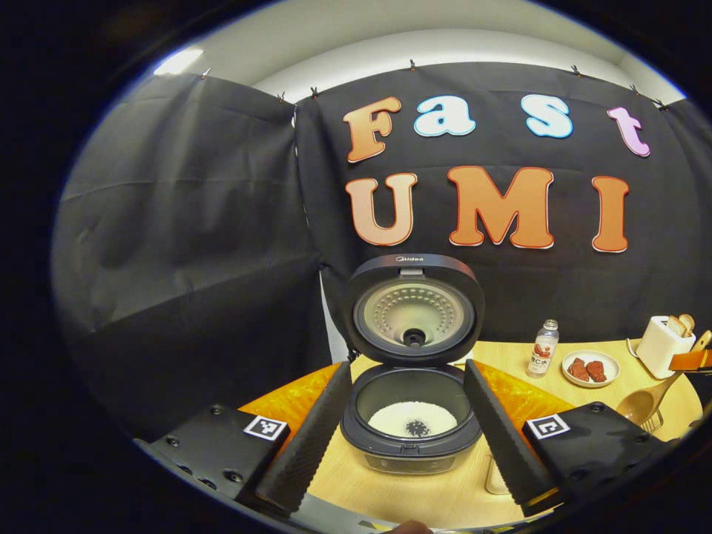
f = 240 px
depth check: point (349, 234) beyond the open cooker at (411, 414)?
yes
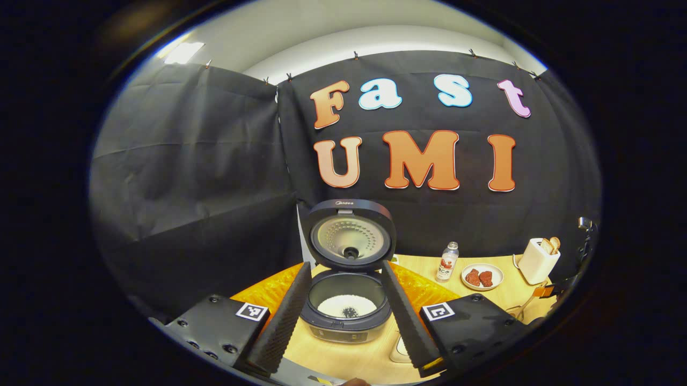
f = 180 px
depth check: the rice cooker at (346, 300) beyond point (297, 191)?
no
